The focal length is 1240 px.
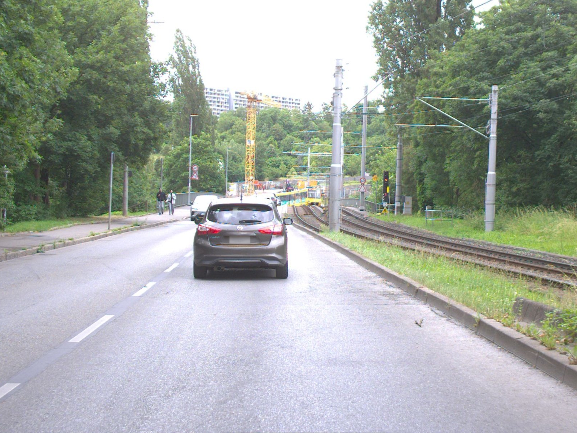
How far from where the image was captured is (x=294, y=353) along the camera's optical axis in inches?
498

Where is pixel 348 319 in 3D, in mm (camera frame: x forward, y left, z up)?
(16257, -793, -1345)

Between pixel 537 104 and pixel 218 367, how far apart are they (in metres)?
51.2

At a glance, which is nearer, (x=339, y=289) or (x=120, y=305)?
(x=120, y=305)

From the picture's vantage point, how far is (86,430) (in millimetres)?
8376

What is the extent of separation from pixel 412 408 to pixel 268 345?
431 centimetres

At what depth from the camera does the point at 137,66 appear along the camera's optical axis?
188 feet

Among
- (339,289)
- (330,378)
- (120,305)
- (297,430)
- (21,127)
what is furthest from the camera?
(21,127)

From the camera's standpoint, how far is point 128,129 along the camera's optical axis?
64.6 meters

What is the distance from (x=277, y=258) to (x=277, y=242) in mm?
280

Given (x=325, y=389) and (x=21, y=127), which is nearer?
(x=325, y=389)

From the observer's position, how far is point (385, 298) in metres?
19.8

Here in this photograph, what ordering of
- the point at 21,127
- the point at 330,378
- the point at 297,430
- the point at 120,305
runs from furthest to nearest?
1. the point at 21,127
2. the point at 120,305
3. the point at 330,378
4. the point at 297,430

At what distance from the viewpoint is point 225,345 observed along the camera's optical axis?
13236 millimetres

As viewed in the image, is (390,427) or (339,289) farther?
(339,289)

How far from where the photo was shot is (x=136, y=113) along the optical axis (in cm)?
5892

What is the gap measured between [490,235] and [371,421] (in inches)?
1999

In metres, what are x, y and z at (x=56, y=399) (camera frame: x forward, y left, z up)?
(9.56, 1.79, -1.40)

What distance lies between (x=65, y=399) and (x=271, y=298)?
9892mm

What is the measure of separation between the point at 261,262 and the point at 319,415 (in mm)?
12874

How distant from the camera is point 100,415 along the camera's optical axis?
29.5 feet

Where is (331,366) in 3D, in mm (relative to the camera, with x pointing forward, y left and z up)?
(11727, -412, -1415)

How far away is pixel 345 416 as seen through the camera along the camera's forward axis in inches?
351
